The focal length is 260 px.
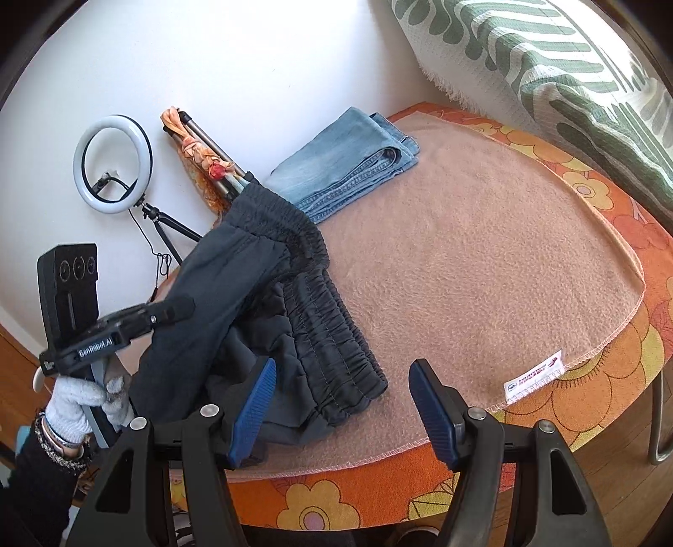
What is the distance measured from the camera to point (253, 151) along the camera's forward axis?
1.764ft

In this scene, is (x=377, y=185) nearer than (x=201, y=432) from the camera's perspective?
No

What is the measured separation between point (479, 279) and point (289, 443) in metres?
0.180

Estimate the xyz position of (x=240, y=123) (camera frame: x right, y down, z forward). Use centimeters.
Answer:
(-23.1, -39.2, 48.1)

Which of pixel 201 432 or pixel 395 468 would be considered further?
pixel 395 468

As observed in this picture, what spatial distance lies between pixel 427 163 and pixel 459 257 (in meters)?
0.177

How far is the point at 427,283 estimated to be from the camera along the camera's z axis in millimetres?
201

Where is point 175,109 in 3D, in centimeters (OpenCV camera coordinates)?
(-35.1, -38.8, 36.5)

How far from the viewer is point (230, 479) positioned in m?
0.180

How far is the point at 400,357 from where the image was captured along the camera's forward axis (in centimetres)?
17.7

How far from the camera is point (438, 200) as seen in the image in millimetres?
251

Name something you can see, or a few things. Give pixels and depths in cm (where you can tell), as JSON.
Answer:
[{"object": "ring light", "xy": [112, 164]}, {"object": "scarf-wrapped tripod", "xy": [202, 155], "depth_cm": 42.3}, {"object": "green-patterned cushion", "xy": [567, 63]}, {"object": "orange flowered cloth", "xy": [631, 378]}]

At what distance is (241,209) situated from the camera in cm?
25.3

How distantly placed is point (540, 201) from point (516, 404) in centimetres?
18.3

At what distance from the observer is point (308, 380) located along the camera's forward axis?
191mm

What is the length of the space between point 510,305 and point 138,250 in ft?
3.014

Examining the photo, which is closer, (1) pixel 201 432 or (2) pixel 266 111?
(1) pixel 201 432

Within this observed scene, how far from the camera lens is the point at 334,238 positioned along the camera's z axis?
12.08 inches
